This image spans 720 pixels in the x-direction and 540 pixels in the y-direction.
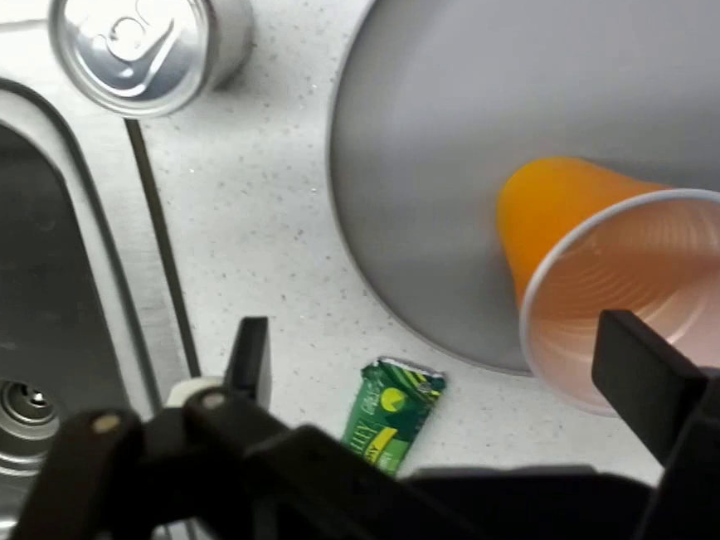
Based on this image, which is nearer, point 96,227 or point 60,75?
point 60,75

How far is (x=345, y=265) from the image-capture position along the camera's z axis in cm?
34.6

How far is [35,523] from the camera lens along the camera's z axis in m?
0.08

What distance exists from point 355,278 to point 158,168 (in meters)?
0.12

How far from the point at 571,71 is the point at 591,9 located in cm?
2.9

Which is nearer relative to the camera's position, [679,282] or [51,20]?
[51,20]

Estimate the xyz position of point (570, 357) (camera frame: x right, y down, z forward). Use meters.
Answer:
(0.082, 0.035, 0.245)

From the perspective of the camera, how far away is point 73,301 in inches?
18.99

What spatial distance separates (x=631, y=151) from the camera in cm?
32.5

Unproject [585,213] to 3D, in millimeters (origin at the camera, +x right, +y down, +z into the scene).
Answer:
(77, -19, 215)

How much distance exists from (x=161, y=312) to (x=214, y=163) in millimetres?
95

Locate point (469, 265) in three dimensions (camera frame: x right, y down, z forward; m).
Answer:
(0.061, -0.002, 0.345)

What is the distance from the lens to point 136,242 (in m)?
0.33

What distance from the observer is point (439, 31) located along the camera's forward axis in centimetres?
29.5

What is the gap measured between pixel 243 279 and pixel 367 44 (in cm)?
14.5

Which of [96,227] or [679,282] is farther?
[96,227]

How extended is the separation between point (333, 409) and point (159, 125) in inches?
7.90

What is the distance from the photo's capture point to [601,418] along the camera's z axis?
0.40m

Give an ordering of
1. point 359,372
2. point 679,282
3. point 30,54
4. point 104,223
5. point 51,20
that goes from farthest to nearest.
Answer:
1. point 359,372
2. point 104,223
3. point 30,54
4. point 679,282
5. point 51,20

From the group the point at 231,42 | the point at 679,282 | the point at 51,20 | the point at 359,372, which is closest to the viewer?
the point at 51,20

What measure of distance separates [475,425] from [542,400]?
4.4 cm

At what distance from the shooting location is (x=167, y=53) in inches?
7.82

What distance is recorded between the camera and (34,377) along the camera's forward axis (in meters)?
0.52
